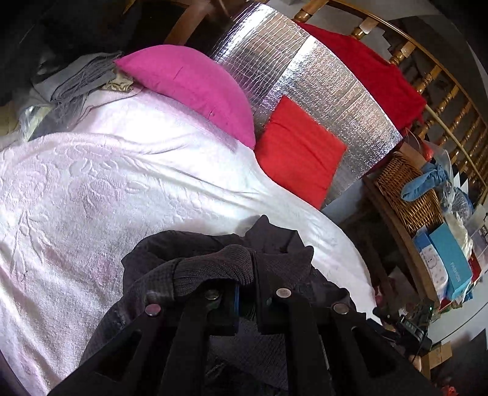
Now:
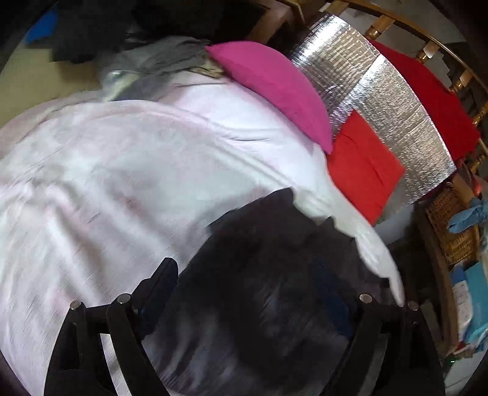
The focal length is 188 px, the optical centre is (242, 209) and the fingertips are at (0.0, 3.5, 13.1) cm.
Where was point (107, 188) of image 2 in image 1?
[31, 240]
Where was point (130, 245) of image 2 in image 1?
[57, 296]
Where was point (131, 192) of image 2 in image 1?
[50, 240]
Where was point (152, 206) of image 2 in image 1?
[70, 250]
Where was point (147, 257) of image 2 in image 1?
[73, 305]
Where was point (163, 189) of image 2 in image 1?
[77, 230]
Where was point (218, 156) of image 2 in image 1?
[131, 177]
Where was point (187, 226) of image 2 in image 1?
[103, 264]
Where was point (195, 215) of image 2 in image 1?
[110, 250]
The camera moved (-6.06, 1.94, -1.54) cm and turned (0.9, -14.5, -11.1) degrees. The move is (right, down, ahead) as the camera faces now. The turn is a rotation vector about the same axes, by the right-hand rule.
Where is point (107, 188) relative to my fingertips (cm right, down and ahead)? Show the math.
Same point in image 1: (31, 240)
Lens distortion: large, but it mostly cancels out here
Corrected for the turn = (31, 240) rotated by (-0.9, 14.5, 11.1) degrees = (114, 207)
Shift in y = 207 - 188 = 19 px
Pixels from centre = 207 - 209 = -2 px
Depth = (focal length · move down - pixels from centre · move ahead) / shift = (188 · 1.94 - (-2) · (-1.54)) / 19 = (364.72 - 3.08) / 19 = 361.64 / 19 = 19.0 cm
Right of the camera ≈ -17.0 cm
Down from the camera ≈ -2.6 cm
From the fingertips = (right, down, depth) - fingertips = (-17.0, -2.6, 19.0) - (0.0, 3.5, 13.1) = (-17.0, -6.1, 5.9) cm
Is that point where the fingertips would close? no
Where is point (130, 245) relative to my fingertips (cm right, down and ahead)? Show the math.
Same point in image 1: (57, 296)
Lens distortion: too large to triangulate
Depth ≈ 16.8 cm
Right of the camera ≈ -11.7 cm
Down from the camera ≈ 3.8 cm
From the fingertips = (right, down, depth) - fingertips = (-11.7, 3.8, 16.8) - (0.0, 3.5, 13.1) = (-11.7, 0.3, 3.7) cm
Is that point where the fingertips would close? no
